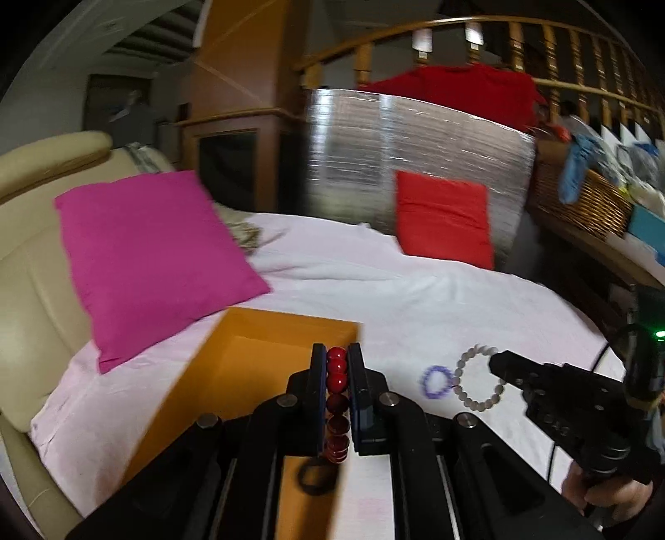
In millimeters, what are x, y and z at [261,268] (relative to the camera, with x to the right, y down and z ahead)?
(-179, -42, 630)

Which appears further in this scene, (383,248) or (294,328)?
(383,248)

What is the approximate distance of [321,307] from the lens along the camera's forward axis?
1.657 ft

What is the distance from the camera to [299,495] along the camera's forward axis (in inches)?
7.57

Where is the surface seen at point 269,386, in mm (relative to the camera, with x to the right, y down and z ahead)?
(-85, 135, 318)

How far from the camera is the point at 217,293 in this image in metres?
0.445

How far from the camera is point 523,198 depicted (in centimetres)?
87.3

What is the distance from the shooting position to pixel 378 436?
6.4cm

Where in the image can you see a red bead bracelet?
[336,369]

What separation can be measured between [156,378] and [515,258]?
4.622 ft

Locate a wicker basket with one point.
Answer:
(582,199)

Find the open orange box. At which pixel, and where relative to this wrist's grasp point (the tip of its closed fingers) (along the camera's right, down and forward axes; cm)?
(249, 366), offset (-12.0, 8.2, 21.5)

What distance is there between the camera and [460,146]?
0.850 m

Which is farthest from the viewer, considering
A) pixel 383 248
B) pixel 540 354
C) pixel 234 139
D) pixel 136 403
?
pixel 234 139

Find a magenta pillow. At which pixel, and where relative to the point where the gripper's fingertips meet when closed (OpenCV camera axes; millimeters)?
[153,258], offset (-313, -83, 236)

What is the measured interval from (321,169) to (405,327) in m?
0.822

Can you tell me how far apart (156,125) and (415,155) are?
447.7cm

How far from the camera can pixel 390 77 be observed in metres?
0.799

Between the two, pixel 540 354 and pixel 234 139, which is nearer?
pixel 540 354

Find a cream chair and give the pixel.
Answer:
(33, 249)

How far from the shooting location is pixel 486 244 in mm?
857

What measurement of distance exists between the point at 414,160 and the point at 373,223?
13.29 inches
